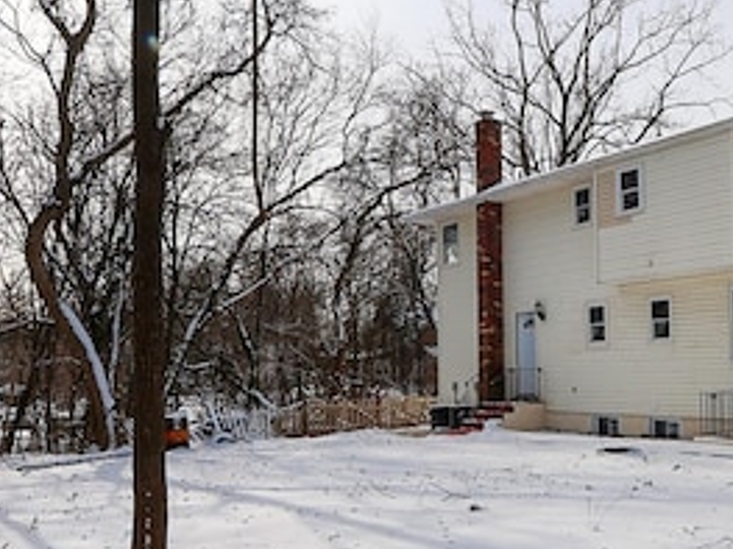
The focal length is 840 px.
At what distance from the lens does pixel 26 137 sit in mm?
23729

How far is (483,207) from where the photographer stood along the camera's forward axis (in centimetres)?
1872

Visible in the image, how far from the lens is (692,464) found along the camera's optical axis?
9726 mm

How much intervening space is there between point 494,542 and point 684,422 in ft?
30.8

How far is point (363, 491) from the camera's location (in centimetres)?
858

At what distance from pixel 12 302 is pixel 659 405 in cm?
2075

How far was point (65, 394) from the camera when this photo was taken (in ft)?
102

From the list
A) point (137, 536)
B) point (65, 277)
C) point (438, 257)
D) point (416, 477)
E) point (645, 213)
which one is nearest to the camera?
point (137, 536)

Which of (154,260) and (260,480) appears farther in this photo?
(260,480)

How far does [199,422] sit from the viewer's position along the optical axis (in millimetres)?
20882

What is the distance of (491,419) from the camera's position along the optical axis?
16.9 meters

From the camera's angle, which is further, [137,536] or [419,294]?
[419,294]

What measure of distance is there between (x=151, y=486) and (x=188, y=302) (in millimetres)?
23042

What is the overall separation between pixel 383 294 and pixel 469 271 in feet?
48.3

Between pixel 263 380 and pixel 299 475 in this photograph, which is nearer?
pixel 299 475

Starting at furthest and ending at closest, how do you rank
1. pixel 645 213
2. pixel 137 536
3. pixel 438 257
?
pixel 438 257 → pixel 645 213 → pixel 137 536

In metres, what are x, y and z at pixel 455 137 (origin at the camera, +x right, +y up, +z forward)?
(2.98, 4.35, 27.41)

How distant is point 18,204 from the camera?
22.8 meters

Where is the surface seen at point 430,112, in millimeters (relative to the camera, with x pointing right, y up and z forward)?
(2193, 5140, 27627)

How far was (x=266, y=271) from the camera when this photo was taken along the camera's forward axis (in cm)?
2577

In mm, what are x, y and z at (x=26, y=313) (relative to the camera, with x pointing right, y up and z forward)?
(-9540, -1266, 26741)

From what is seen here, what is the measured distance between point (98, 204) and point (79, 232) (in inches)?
53.5

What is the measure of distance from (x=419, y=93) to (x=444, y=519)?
22773 millimetres
